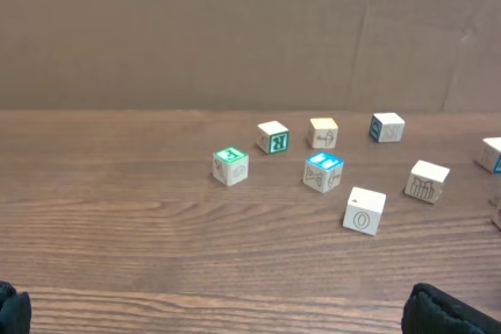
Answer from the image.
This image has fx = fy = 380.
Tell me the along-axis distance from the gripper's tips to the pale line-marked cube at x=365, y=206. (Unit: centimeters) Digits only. 22.4
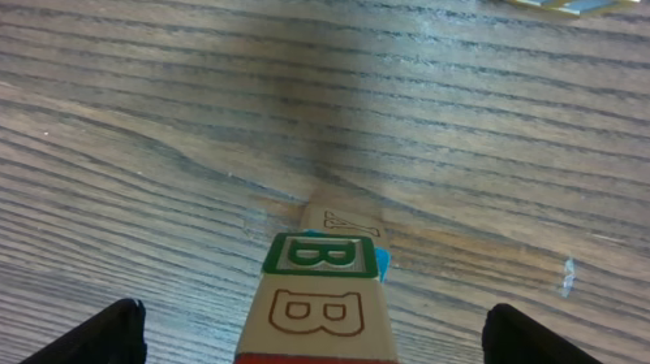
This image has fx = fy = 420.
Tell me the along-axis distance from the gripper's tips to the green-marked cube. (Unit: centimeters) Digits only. 2.2
